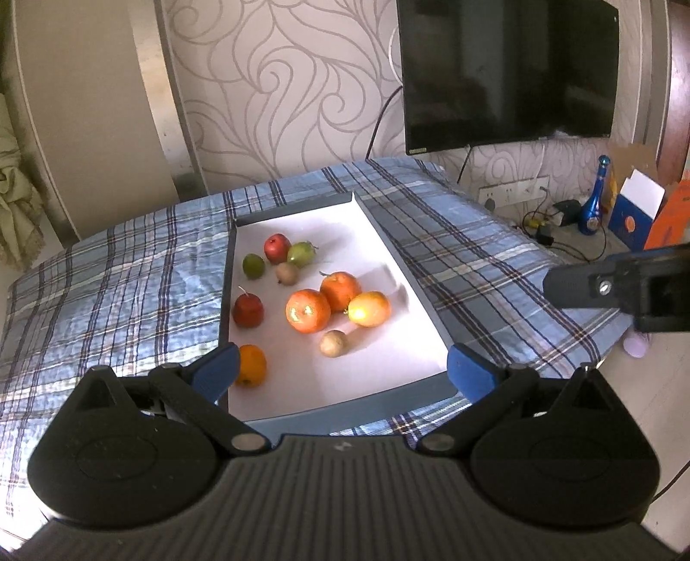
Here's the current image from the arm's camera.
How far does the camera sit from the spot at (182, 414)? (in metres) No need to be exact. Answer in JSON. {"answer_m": 0.07}
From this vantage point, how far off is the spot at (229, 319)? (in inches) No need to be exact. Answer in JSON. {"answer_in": 11}
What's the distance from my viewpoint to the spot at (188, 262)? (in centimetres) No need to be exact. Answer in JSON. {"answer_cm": 42}
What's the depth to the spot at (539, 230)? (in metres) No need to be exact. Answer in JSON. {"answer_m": 0.97}
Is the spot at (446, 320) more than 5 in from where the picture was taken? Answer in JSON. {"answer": true}
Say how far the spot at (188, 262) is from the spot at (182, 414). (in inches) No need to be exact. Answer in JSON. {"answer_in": 16}
